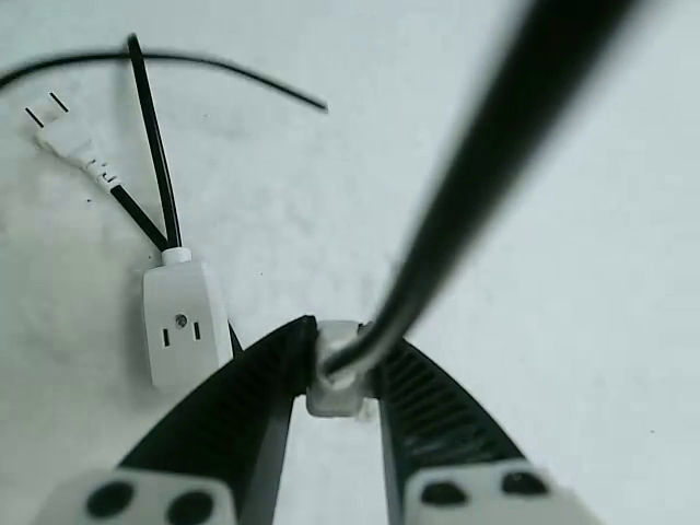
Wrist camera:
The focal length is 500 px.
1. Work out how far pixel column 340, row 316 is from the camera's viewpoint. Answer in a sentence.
The estimated depth of pixel column 340, row 316 from the camera is 22.5 cm.
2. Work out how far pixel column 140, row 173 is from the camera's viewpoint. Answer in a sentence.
The estimated depth of pixel column 140, row 173 from the camera is 23.1 cm.
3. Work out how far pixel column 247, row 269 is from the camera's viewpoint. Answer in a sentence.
The estimated depth of pixel column 247, row 269 from the camera is 22.5 cm.
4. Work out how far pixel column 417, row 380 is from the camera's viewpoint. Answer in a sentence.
The estimated depth of pixel column 417, row 380 from the camera is 10.6 cm.
